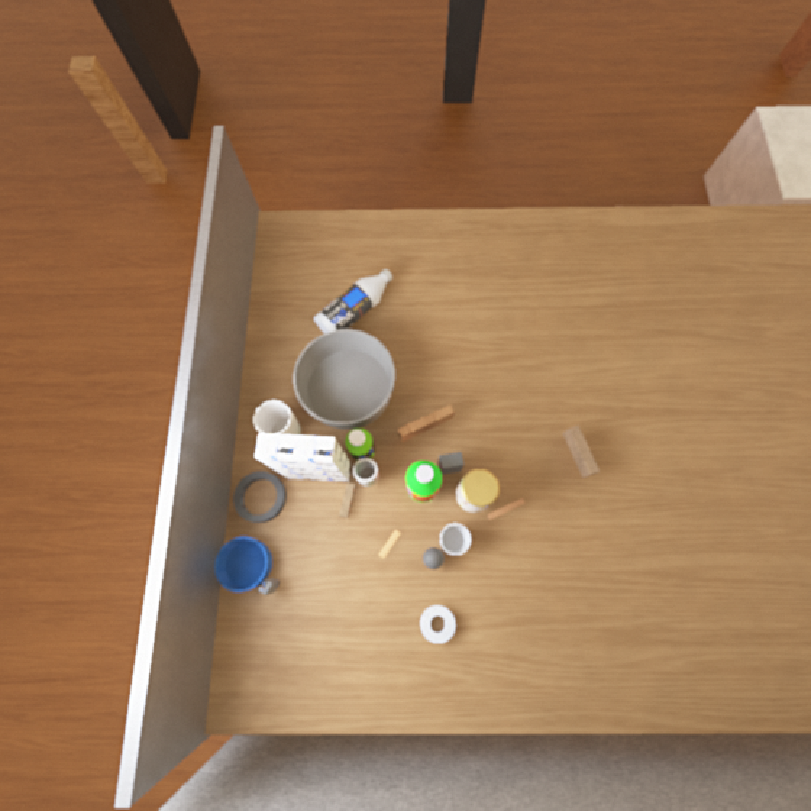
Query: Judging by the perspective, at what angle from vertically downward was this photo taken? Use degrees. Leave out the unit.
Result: 17
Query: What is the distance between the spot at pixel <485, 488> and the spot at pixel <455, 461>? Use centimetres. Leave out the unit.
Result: 9
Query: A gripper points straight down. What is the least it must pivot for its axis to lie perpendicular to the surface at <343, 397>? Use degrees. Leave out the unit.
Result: 0
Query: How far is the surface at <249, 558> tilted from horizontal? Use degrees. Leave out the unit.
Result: 0
